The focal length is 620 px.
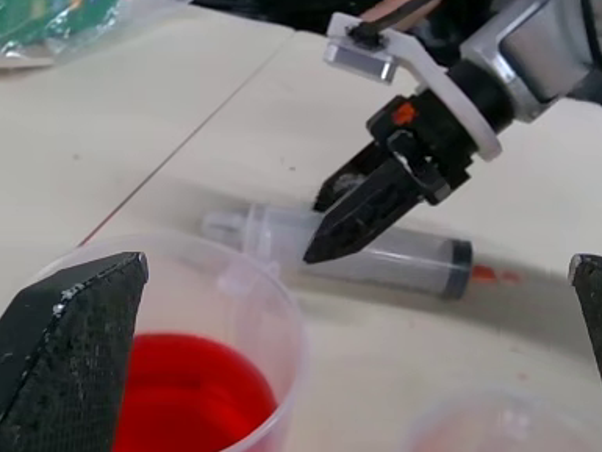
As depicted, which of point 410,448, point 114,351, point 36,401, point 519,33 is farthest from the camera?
point 519,33

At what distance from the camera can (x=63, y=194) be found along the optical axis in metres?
0.38

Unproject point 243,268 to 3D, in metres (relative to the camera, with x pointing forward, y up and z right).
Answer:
(0.209, -0.014, -0.019)

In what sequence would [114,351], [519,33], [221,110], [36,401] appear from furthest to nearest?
[221,110] → [519,33] → [114,351] → [36,401]

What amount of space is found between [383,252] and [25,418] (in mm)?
289

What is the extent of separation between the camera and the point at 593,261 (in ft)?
0.31

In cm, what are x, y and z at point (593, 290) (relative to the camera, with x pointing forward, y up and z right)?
(9.4, -1.0, 4.5)

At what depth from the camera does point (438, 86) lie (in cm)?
30.9

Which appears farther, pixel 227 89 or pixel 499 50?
pixel 227 89

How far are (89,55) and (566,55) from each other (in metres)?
0.41

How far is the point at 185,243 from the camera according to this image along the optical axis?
210 millimetres

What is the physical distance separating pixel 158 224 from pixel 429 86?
174 millimetres

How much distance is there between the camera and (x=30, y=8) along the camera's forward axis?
1.627ft

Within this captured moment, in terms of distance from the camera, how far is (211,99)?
519 millimetres

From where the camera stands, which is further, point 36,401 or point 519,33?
point 519,33

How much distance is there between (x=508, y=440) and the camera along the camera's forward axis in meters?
0.21

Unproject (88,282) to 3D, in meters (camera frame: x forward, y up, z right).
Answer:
(0.078, -0.007, -0.027)

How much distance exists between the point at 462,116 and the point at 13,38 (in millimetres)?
376

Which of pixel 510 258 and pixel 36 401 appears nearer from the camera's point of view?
pixel 36 401

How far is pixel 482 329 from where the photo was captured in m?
0.34

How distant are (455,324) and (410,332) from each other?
2.9cm

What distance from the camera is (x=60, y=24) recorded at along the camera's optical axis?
0.53 meters

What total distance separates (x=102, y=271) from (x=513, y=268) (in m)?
0.34
